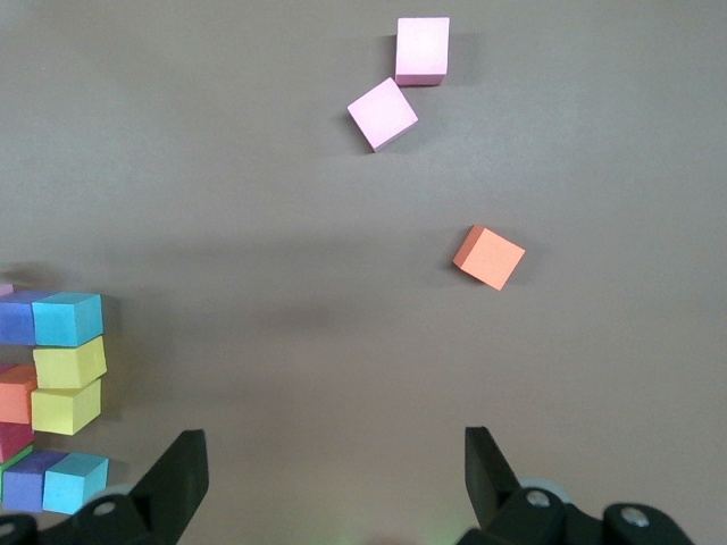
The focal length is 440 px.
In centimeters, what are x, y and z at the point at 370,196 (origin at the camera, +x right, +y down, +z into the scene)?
(0.6, -10.5, 60.0)

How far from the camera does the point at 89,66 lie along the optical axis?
0.585 m

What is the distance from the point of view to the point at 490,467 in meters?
0.121

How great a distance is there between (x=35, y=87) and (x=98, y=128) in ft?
0.320

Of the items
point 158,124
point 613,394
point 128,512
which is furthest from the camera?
point 613,394

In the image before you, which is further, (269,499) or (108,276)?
(269,499)

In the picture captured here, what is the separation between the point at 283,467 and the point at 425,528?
0.246 metres

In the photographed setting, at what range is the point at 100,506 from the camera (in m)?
0.103

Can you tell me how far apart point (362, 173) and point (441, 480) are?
480 mm

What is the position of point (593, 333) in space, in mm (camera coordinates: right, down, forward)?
(323, 84, 620)

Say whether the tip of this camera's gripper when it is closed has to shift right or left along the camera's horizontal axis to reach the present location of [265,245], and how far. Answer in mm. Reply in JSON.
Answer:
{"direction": "left", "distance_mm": 131}

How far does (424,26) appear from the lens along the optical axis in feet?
1.632

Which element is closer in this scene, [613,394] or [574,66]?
[574,66]

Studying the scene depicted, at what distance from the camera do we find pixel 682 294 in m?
0.603

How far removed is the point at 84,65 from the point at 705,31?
2.623 ft

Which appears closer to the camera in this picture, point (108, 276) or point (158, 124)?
point (158, 124)

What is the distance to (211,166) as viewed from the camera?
1.978 ft

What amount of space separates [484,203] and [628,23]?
0.279m

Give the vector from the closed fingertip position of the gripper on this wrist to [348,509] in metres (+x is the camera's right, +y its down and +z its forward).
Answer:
(-0.018, 0.314, 0.531)

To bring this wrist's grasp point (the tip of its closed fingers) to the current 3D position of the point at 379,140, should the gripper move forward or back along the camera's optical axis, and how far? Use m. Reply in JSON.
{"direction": "forward", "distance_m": 0.364}

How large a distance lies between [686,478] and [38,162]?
1054 mm

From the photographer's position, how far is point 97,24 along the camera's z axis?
0.575m

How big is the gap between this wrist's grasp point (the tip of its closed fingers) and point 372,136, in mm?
429

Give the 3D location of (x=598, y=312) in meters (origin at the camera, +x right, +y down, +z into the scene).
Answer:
(0.326, 0.054, 0.614)

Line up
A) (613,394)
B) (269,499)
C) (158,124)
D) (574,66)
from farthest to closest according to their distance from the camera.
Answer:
(269,499) → (613,394) → (158,124) → (574,66)

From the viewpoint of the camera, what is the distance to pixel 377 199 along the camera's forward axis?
60.0cm

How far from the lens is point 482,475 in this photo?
126mm
